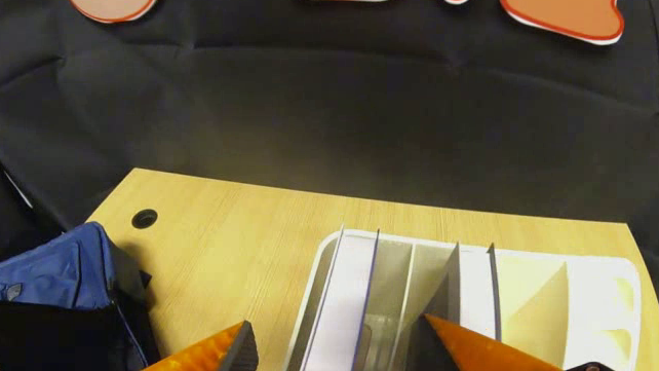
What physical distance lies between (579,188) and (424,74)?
1.215 feet

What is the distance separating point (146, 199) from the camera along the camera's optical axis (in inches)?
22.38

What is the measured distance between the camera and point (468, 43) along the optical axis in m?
0.291

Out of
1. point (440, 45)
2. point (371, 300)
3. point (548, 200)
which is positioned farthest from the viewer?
point (548, 200)

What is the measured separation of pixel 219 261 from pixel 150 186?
27.0 cm

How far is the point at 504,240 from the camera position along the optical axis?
0.481 metres

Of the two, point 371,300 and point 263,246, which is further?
point 263,246

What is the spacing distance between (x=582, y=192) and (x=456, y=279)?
427 millimetres

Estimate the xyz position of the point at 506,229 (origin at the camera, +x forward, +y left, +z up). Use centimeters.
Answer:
(50.0, -30.3, -8.6)

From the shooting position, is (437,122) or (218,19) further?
(437,122)

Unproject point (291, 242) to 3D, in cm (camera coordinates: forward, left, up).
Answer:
(49.4, 5.9, -9.8)

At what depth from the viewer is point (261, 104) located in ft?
1.403

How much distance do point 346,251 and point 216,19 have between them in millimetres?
315

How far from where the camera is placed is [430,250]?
0.930 feet

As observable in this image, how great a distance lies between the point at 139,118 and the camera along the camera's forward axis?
1.588 ft

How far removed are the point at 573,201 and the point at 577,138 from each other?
18.6 centimetres

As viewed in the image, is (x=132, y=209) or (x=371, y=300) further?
(x=132, y=209)

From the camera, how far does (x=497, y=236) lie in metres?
0.489

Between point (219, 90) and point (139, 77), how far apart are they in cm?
14.1

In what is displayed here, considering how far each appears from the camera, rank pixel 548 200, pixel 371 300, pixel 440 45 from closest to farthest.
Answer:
pixel 440 45 < pixel 371 300 < pixel 548 200

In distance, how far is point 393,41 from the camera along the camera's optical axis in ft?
1.023

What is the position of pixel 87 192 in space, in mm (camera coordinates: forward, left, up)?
(576, 528, -20)

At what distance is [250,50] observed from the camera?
351mm
